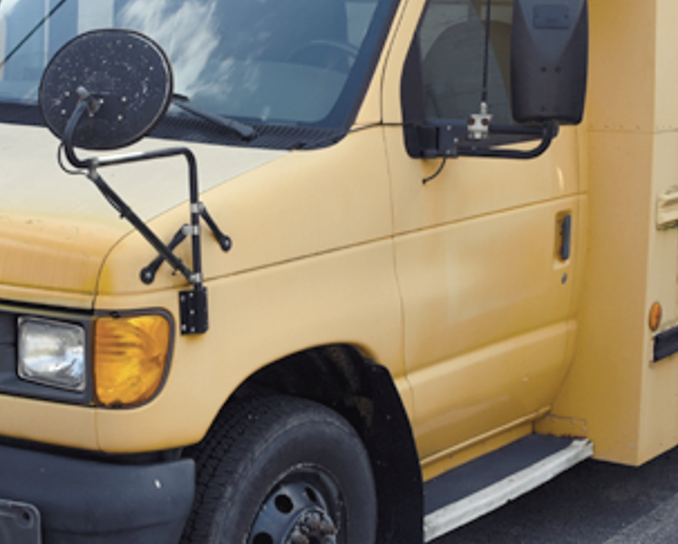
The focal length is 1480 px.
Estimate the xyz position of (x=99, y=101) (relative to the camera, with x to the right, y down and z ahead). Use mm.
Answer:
(-508, -361, 3119)

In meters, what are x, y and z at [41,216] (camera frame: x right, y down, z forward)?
(-0.70, -0.13, 3.47)

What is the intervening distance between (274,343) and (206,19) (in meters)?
1.06

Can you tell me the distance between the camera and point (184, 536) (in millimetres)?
3614

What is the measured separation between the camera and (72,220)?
11.2ft

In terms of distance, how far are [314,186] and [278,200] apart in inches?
5.7

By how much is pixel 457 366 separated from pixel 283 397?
28.8 inches

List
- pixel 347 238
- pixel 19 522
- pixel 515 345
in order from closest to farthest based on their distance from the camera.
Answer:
1. pixel 19 522
2. pixel 347 238
3. pixel 515 345

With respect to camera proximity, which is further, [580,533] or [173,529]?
[580,533]

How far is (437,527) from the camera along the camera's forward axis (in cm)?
422

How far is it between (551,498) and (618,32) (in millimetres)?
1931

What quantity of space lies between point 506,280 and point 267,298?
3.74 feet

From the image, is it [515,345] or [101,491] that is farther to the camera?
[515,345]

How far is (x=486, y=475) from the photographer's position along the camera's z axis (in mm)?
4668

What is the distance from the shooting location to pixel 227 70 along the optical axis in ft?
13.5

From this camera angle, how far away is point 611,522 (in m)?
5.60

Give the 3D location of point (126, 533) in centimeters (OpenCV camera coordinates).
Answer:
(-48, 59, 335)

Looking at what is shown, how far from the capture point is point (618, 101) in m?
4.89

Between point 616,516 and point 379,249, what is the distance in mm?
2121

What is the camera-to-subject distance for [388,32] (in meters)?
4.10

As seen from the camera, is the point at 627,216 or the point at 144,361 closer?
the point at 144,361

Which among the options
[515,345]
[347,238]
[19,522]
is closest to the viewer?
[19,522]

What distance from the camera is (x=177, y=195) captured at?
3494 millimetres
